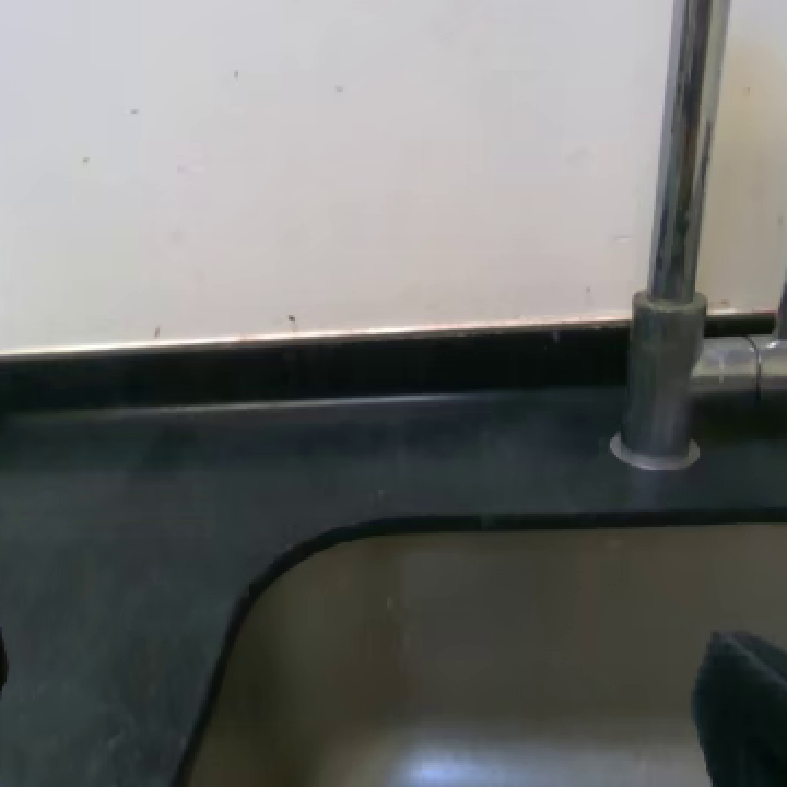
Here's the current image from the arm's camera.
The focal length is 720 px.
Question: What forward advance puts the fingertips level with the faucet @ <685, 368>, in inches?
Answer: 10.6

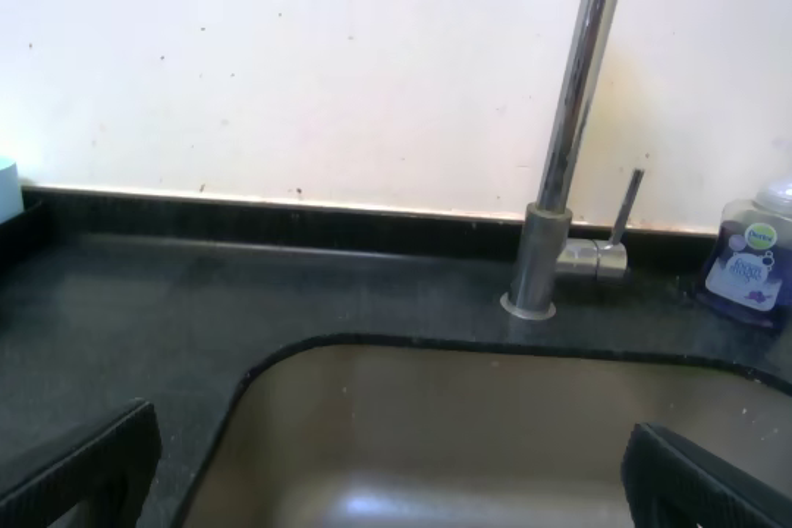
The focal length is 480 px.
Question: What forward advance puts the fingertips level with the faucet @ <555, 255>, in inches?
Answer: 11.0

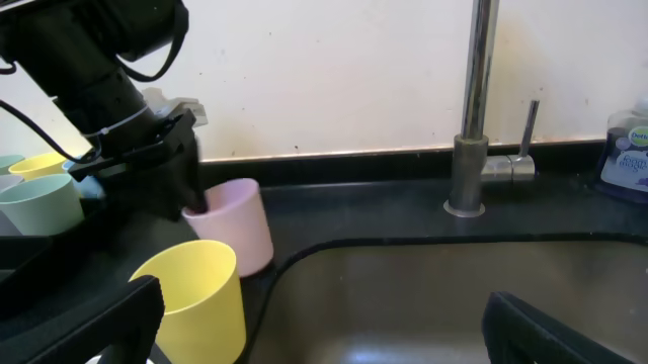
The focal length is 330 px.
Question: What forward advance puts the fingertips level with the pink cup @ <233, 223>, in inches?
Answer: 7.2

